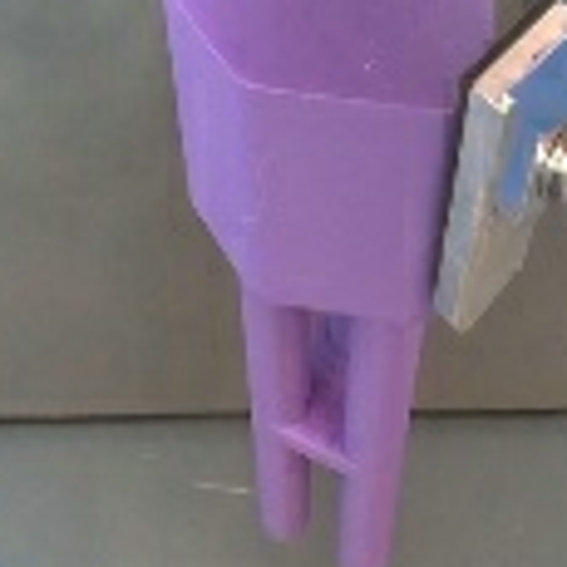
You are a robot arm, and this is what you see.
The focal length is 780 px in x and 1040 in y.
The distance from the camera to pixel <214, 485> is 0.359 m.
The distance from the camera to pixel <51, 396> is 0.364 m.
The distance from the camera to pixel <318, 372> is 0.210 m.
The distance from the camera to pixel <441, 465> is 0.366 m.
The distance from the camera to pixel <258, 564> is 0.343 m.
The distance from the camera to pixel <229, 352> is 0.362 m.
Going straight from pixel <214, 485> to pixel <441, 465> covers 0.108 m.
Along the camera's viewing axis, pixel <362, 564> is 0.227 m out.
